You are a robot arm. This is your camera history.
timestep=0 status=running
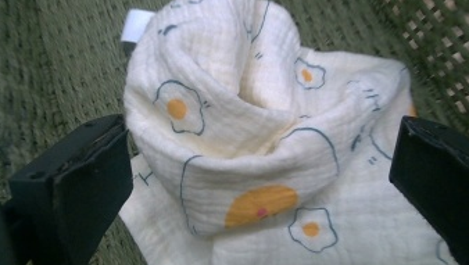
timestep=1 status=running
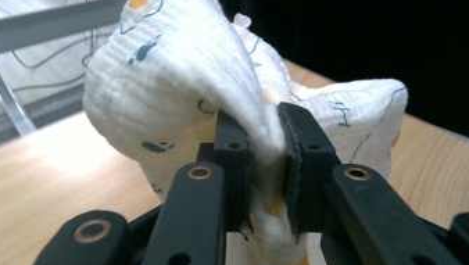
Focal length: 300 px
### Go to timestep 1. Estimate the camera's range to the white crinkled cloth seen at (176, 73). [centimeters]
10 cm

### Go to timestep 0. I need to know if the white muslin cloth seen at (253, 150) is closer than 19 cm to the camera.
yes

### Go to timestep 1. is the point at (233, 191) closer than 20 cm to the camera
yes

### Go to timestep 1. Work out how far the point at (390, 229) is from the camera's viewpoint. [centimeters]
6 cm

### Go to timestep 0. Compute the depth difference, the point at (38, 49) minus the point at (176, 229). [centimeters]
6 cm

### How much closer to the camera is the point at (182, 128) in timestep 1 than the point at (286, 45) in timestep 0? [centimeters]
6 cm

